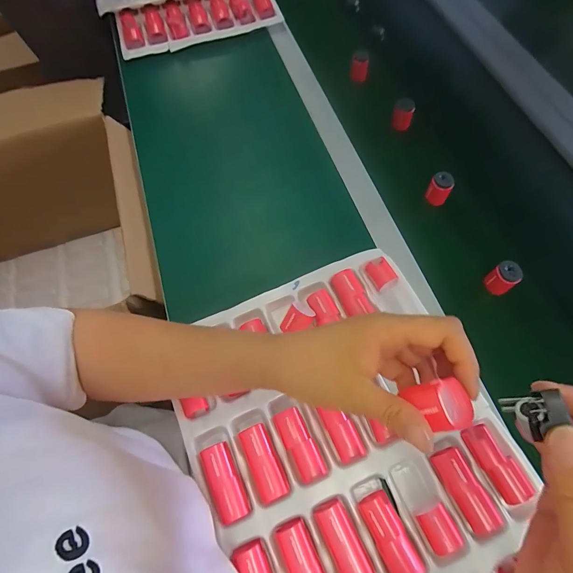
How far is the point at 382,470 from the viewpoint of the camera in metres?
0.363

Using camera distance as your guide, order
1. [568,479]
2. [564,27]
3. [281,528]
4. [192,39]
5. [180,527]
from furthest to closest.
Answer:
[564,27] → [192,39] → [281,528] → [180,527] → [568,479]

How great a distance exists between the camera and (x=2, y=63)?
48.76 inches

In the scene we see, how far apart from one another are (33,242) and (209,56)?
21.09 inches

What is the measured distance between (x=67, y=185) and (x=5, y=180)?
0.326ft

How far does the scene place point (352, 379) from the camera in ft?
0.749

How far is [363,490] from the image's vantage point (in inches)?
14.55

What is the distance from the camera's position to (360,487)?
372 millimetres

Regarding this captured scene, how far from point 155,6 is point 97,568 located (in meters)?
0.863

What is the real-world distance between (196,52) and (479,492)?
2.649 ft

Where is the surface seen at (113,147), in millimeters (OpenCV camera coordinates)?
(-304, -244, 621)

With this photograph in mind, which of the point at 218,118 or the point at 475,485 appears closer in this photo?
the point at 475,485

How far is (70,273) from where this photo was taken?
788mm

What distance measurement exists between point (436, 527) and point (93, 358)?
349 millimetres

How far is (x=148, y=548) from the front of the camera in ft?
0.700

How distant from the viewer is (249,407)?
1.294 ft

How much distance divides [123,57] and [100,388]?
2.081 ft

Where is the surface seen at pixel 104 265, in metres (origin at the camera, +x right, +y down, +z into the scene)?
(-0.414, -0.048, 0.803)

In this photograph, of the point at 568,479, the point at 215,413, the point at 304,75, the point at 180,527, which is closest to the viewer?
the point at 568,479

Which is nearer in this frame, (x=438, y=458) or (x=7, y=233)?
(x=438, y=458)

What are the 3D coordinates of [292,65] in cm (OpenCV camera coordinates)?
(1.3, -49.5, 79.0)

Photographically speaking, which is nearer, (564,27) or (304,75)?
(304,75)

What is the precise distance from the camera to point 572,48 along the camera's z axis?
1112 millimetres
